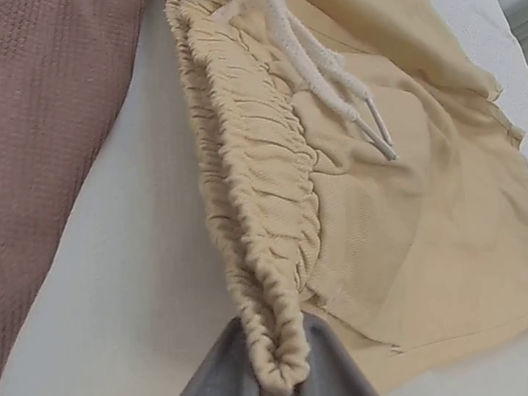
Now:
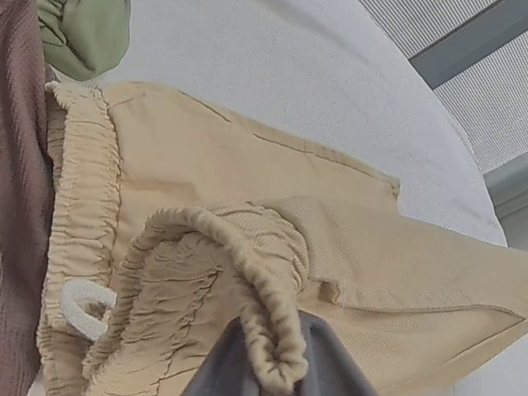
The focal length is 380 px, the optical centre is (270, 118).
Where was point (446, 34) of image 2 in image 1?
out of view
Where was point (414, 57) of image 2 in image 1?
out of view
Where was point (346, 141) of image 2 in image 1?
out of view
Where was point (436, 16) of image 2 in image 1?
out of view
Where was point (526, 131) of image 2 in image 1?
out of view
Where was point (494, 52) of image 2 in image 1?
out of view
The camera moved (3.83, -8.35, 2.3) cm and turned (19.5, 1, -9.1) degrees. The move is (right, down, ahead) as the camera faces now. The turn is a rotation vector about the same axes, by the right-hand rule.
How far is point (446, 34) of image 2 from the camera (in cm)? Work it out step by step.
Same point in image 1: out of view, so can't triangulate
Depth: about 144.7 cm
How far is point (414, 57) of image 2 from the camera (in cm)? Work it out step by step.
Same point in image 1: out of view, so can't triangulate
Depth: about 150.5 cm
